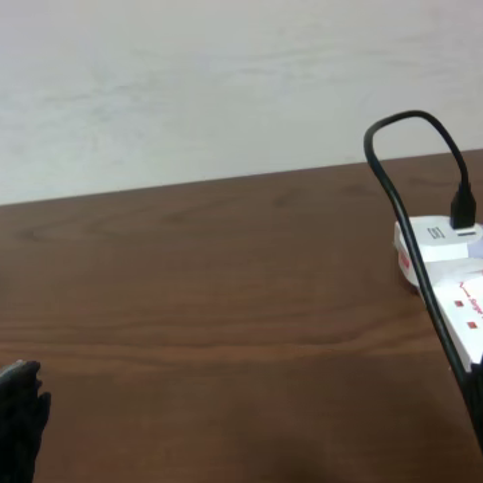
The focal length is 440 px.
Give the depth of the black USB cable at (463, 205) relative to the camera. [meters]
0.325
